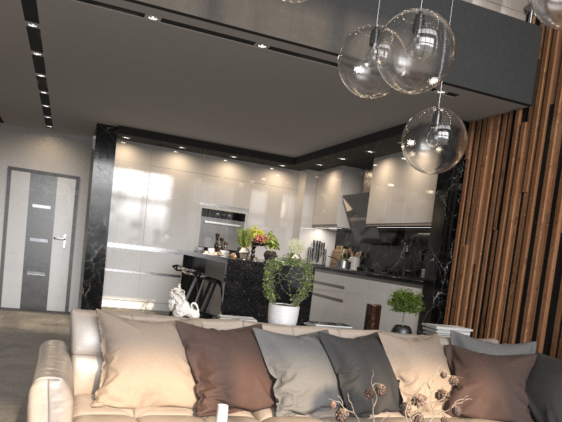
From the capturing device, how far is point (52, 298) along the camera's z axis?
8931 millimetres

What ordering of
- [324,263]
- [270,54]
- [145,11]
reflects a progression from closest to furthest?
[145,11] < [270,54] < [324,263]

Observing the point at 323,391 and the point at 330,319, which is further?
the point at 330,319

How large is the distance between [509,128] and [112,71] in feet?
11.2

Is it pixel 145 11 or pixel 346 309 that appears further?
pixel 346 309

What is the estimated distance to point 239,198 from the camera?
29.1ft

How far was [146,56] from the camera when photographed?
486 centimetres

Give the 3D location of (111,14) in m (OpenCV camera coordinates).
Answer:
(-1.09, -1.24, 4.08)

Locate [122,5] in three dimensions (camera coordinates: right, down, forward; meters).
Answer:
(-0.97, -1.24, 3.89)

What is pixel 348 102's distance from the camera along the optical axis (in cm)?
541

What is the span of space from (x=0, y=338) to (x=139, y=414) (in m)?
4.15

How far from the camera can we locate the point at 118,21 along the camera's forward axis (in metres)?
4.20

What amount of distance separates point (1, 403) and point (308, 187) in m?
5.72

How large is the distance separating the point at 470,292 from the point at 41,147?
6676 mm

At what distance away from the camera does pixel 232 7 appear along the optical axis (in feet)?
13.1

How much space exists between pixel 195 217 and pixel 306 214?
1.63m

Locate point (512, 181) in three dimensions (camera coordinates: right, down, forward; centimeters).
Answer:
(189, -24, 487)

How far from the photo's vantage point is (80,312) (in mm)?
3220

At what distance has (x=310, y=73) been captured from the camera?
4754 mm

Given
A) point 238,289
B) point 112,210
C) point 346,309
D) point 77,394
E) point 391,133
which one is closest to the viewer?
point 77,394

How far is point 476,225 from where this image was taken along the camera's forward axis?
5157mm

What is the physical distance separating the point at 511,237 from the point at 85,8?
138 inches

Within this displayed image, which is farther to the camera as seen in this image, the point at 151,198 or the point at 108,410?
the point at 151,198
